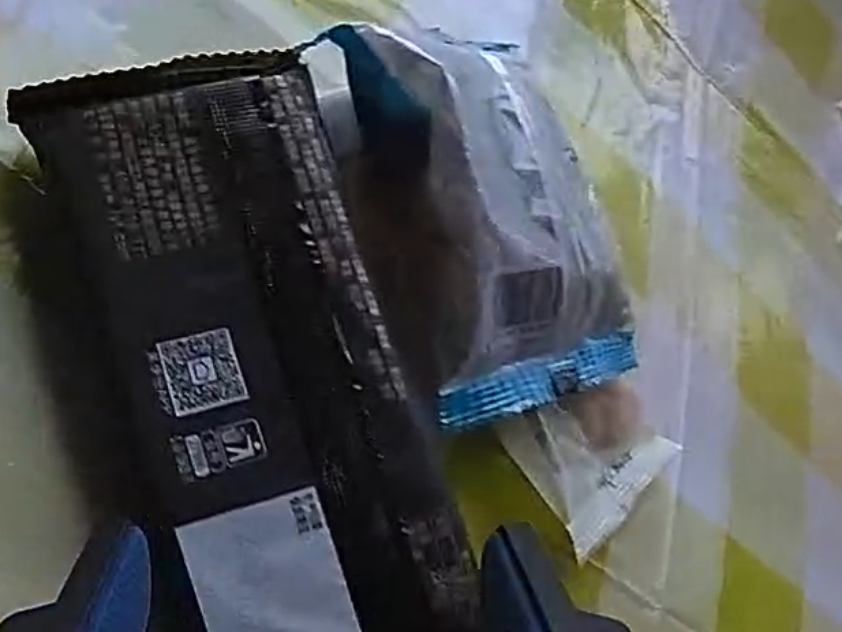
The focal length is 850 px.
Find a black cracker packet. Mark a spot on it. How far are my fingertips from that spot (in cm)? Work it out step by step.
Where the fingertips would meet: pixel (309, 542), depth ≈ 13.1 cm
Black cracker packet: pixel (313, 564), depth ≈ 14.1 cm
Ahead = object depth − fingertip depth = 14.1 − 13.1 = 1.0 cm
Right of the fingertips ≈ 0.1 cm
Down from the fingertips ≈ 0.7 cm
Distance = √(ahead² + right² + down²) = √(1.0² + 0.1² + 0.7²) = 1.2 cm
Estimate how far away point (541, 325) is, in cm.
17.8
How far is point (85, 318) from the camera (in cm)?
15.5
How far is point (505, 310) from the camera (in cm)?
16.8
